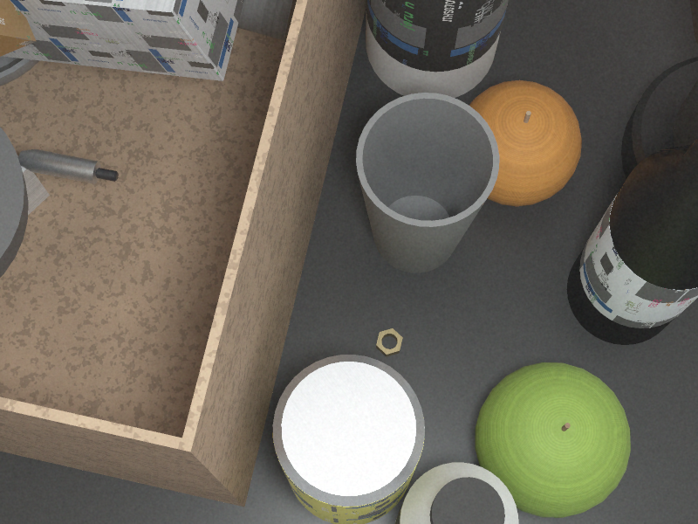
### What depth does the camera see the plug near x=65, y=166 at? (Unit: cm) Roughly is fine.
62 cm

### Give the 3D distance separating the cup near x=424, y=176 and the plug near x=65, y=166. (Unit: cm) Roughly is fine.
19 cm

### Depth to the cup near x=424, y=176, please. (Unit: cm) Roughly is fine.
65 cm

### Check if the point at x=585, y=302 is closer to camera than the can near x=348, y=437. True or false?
false

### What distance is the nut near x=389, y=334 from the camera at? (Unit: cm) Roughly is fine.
65 cm

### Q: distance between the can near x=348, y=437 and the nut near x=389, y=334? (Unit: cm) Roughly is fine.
14 cm

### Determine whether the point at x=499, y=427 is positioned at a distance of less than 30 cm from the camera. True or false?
false

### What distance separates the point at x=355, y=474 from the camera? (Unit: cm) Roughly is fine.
52 cm

